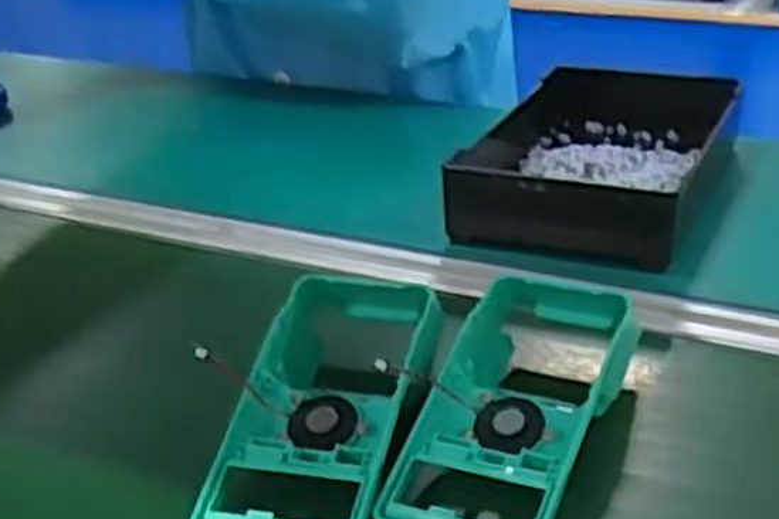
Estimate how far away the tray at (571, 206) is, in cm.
79.2
